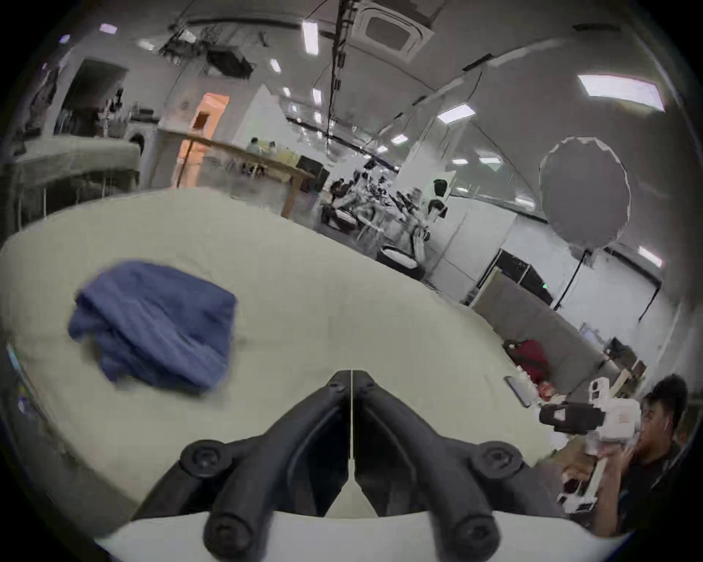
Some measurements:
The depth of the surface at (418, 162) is 527 centimetres.
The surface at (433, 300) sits 103 centimetres from the camera.
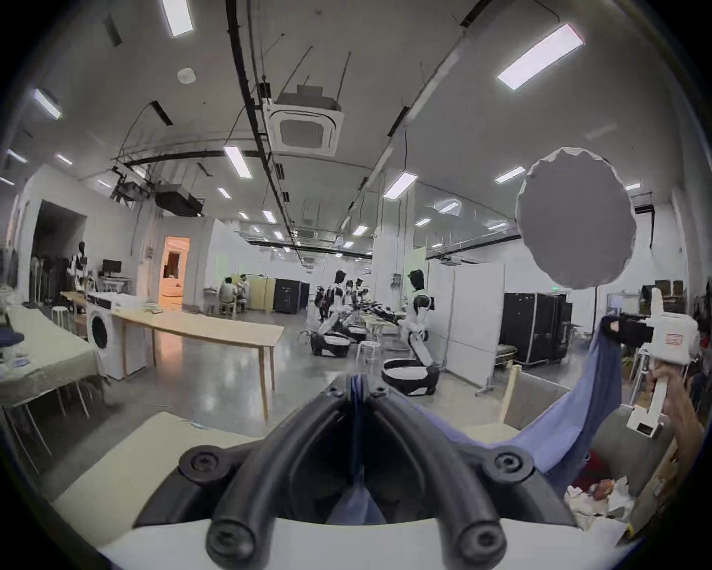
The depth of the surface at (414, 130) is 406 centimetres.
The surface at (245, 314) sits 645 centimetres from the camera.
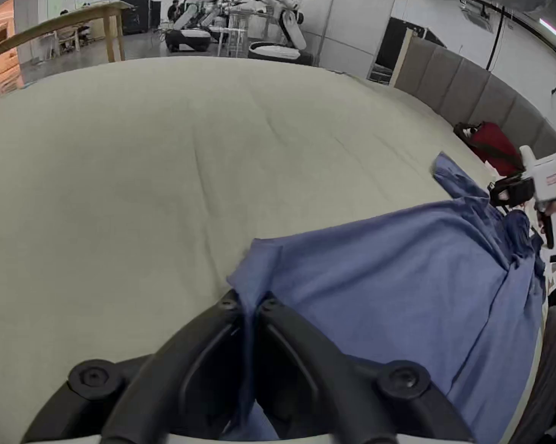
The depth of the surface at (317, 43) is 249 centimetres.
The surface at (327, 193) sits 21 centimetres from the camera.
